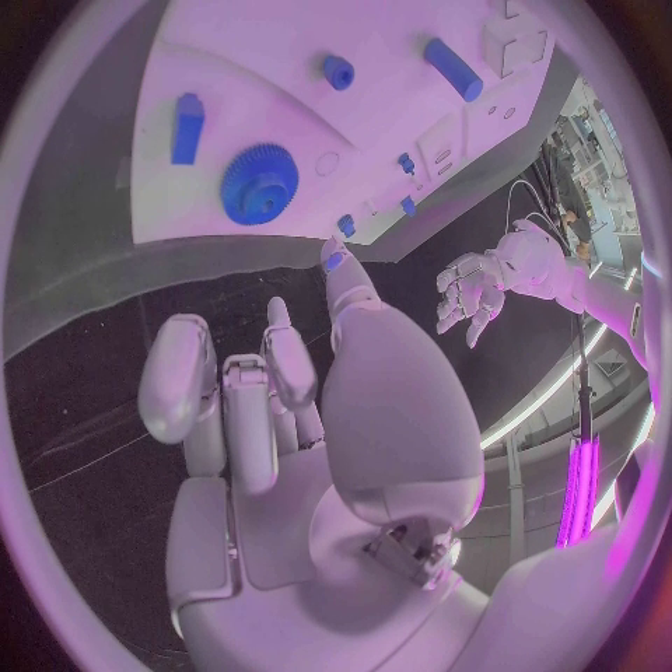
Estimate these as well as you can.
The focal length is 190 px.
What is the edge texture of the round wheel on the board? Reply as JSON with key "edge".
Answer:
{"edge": "toothed"}
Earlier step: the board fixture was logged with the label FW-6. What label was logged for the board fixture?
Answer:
The board fixture was logged with the label FW-6.
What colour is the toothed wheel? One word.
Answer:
Blue
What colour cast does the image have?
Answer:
Pinkish purple
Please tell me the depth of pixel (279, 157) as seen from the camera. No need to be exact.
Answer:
11 cm
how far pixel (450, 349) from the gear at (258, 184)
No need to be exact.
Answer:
121 cm
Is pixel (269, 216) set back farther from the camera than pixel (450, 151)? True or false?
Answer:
false
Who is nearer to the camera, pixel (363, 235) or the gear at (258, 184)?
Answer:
the gear at (258, 184)
